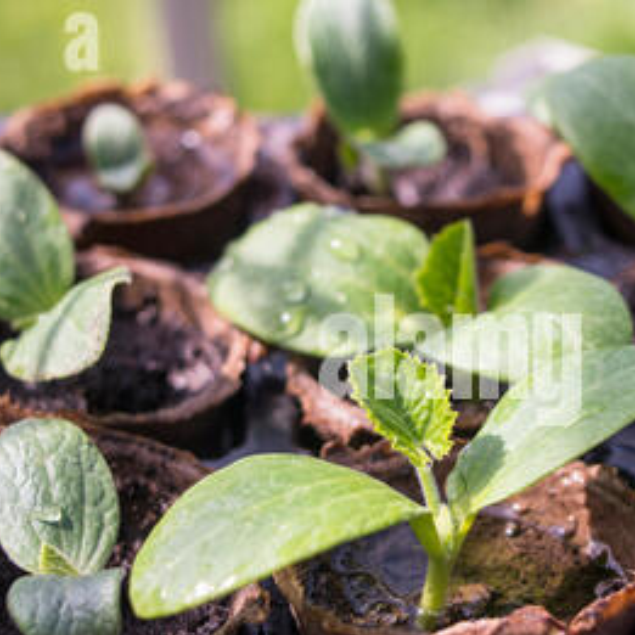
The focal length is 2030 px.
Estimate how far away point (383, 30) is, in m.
0.460
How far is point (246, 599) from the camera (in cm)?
34.3
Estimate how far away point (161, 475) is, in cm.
37.3
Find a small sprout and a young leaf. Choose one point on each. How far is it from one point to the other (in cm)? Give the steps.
Small sprout: pixel (417, 429), depth ≈ 34.5 cm
Young leaf: pixel (256, 529), depth ≈ 31.3 cm
Difference in the image plane ≈ 2.8 cm
Depth difference = 34.5 − 31.3 = 3.2 cm
Straight-line distance = √(difference in the image plane² + depth difference²) = √(2.8² + 3.2²) = 4.3 cm
